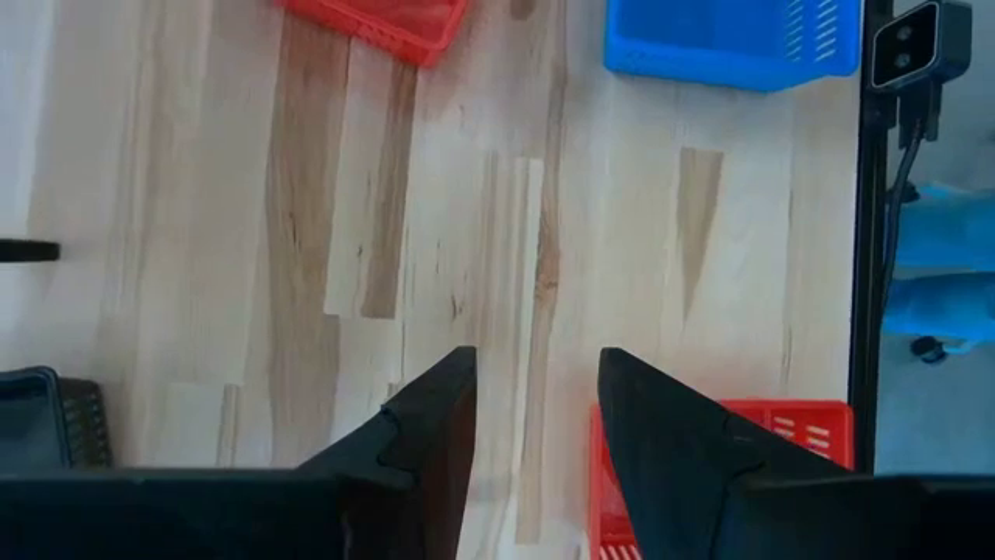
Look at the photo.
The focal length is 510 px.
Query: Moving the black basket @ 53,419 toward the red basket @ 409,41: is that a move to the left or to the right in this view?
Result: right
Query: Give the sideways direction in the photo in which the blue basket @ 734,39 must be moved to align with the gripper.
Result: left
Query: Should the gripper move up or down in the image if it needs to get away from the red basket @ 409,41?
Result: down
